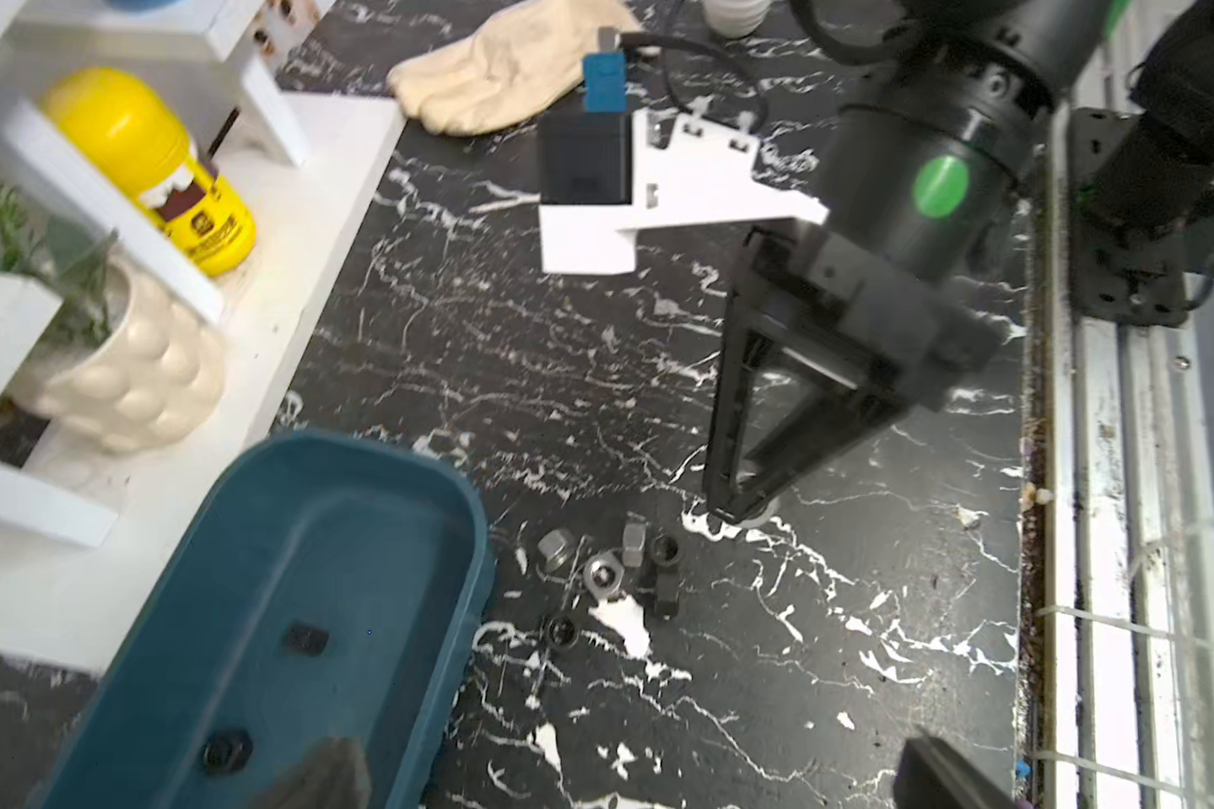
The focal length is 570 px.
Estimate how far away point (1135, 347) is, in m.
0.392
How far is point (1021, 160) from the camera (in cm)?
17.4
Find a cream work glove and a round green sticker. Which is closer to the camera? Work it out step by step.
Cream work glove: pixel (486, 82), depth ≈ 52.7 cm
Round green sticker: pixel (941, 180), depth ≈ 17.0 cm
Compare the depths: 17.0 < 52.7
Answer: round green sticker
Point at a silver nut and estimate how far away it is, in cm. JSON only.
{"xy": [559, 542], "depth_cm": 33.4}
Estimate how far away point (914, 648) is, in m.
0.324
